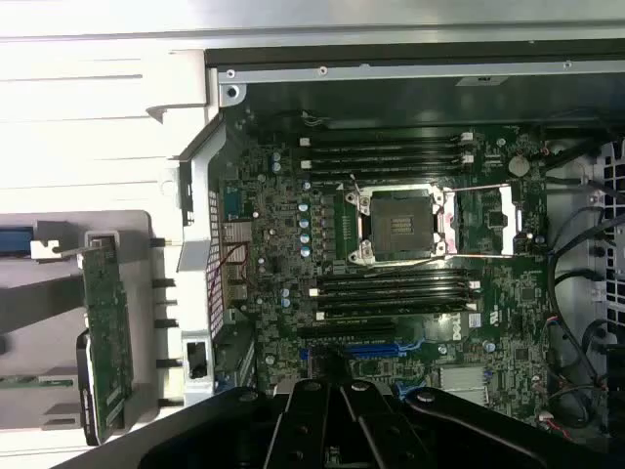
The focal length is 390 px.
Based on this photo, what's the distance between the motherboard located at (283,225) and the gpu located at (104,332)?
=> About 17 centimeters.
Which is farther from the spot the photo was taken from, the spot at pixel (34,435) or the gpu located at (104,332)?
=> The spot at pixel (34,435).
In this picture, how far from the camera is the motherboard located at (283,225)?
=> About 36 centimeters.
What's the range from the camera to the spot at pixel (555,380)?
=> About 37 centimeters.
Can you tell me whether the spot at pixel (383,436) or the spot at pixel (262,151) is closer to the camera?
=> The spot at pixel (383,436).
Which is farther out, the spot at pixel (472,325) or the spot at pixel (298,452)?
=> The spot at pixel (472,325).
